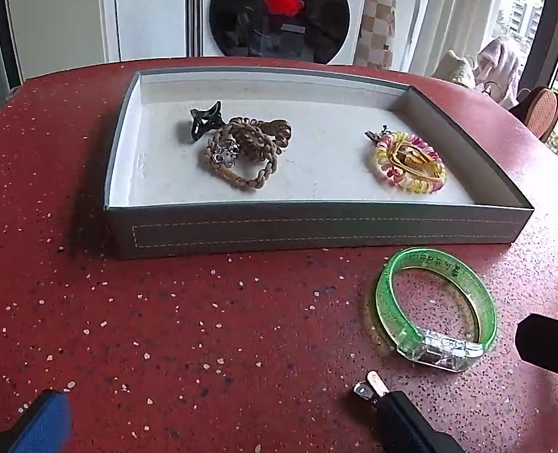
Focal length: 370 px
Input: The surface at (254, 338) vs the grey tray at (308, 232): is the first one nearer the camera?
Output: yes
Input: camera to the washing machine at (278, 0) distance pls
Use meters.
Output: roughly 1.098 metres
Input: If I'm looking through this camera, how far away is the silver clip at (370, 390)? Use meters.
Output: roughly 0.144 metres
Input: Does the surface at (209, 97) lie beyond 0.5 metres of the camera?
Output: no
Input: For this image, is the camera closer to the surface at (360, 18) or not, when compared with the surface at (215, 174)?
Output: no
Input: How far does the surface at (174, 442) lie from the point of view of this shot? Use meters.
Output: roughly 0.121 metres
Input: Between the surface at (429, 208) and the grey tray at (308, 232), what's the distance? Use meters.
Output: roughly 0.075 metres
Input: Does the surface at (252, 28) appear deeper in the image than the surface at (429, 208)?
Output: yes
